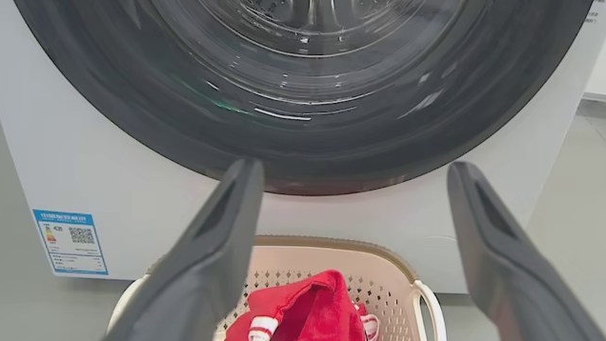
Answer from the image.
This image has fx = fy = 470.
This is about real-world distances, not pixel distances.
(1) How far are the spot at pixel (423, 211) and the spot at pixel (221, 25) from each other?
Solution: 29.9 cm
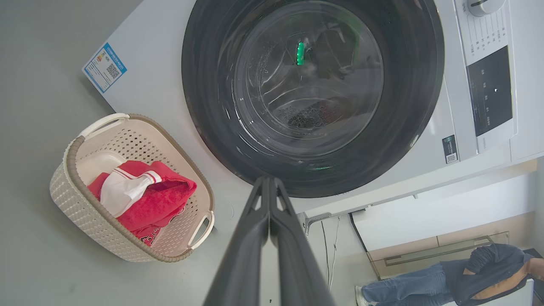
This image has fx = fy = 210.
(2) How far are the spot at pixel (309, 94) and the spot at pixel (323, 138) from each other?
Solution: 10.0 cm
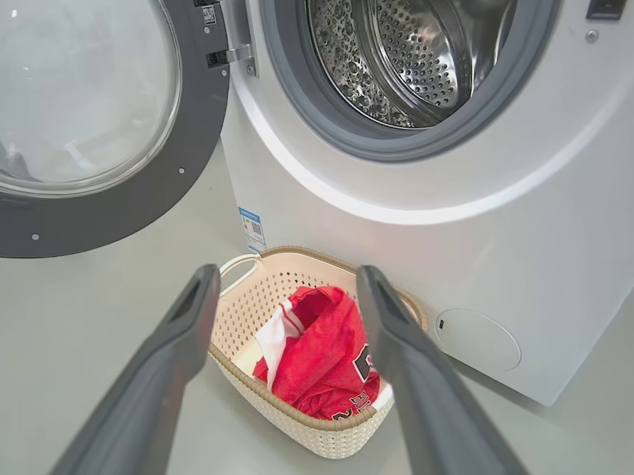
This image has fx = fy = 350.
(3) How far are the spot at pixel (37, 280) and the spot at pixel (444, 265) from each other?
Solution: 90.8 cm
